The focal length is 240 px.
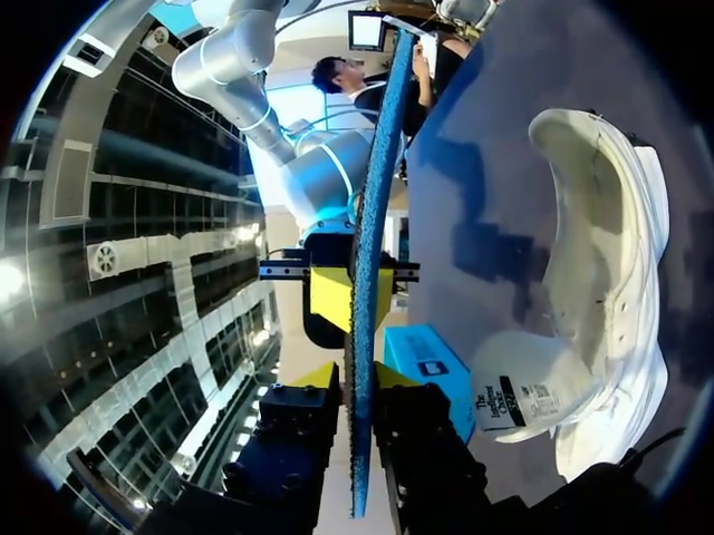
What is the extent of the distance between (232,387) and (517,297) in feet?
20.92

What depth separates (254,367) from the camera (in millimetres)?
6026

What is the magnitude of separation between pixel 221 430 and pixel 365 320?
634.8 centimetres

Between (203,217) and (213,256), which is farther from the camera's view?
(213,256)

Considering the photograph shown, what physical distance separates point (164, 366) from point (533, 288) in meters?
4.89

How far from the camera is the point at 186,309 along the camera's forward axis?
3.85m

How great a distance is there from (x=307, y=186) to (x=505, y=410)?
1.084 ft

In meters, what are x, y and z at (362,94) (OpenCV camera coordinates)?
(0.037, -0.972, 1.016)

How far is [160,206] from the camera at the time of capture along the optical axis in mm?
3122

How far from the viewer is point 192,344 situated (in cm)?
383.0

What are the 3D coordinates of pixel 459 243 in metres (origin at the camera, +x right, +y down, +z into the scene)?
(0.227, -0.064, 0.478)

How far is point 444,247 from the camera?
0.57 meters

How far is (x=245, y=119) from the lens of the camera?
0.41 m

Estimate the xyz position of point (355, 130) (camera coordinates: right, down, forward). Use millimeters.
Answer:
(0, -223, 324)

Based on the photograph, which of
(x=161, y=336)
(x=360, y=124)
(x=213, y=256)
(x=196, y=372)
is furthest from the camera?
(x=213, y=256)

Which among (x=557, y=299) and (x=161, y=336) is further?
(x=161, y=336)

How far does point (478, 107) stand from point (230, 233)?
238.71 inches

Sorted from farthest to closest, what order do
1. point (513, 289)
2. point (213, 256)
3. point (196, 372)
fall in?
point (213, 256), point (196, 372), point (513, 289)

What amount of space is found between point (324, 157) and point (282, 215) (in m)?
2.08

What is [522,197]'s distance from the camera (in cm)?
25.0

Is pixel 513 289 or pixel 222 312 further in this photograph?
pixel 222 312

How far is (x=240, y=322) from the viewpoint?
5582 millimetres

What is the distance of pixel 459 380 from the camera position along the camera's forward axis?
0.38 meters
